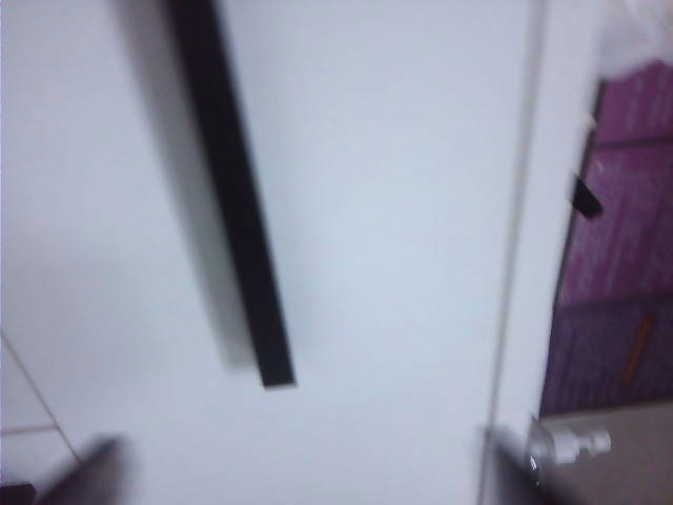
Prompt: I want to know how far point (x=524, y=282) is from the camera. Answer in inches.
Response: 7.4in

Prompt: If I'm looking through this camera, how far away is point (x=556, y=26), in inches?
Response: 5.4in

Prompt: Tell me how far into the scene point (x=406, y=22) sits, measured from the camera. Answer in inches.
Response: 5.2in

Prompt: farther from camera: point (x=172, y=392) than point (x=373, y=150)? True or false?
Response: True

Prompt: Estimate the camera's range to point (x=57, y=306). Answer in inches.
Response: 6.7in

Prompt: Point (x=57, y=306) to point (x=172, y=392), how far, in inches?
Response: 2.2in

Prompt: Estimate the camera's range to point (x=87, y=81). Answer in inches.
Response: 5.3in

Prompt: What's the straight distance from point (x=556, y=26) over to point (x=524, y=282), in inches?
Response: 3.6in

